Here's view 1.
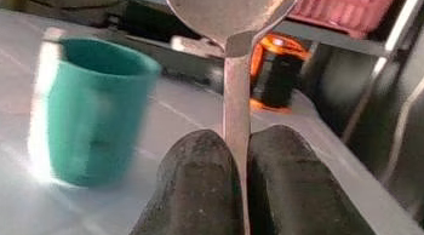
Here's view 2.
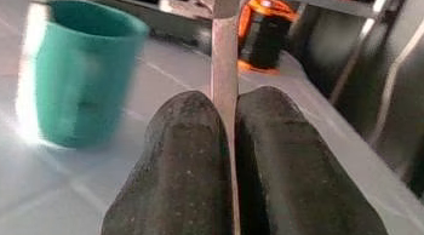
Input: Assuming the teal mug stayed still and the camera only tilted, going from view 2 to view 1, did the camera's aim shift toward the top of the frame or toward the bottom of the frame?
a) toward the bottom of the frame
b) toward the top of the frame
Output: b
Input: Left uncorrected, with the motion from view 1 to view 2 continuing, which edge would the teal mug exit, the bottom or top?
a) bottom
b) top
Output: b
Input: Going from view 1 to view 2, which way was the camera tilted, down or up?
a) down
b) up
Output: a
